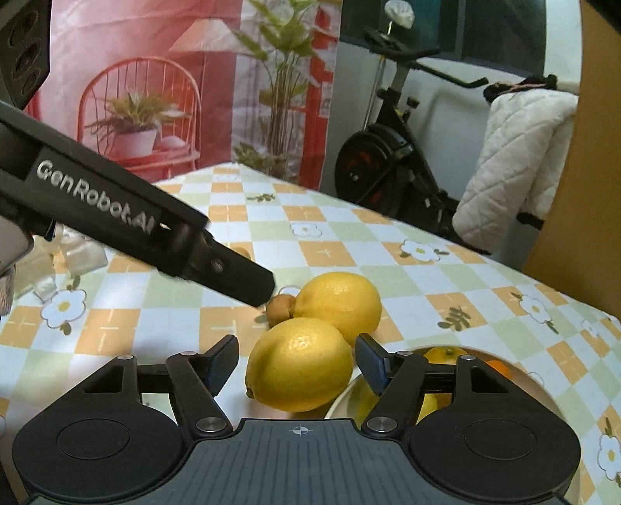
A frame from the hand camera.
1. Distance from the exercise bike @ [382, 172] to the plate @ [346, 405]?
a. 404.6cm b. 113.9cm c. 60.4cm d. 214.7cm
b
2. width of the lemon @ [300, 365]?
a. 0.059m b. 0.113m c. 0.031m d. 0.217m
a
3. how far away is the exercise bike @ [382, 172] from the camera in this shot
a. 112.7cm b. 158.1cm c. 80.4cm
a
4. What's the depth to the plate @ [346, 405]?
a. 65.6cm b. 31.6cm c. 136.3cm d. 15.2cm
d
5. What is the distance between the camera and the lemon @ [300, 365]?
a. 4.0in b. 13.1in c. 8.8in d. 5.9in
d
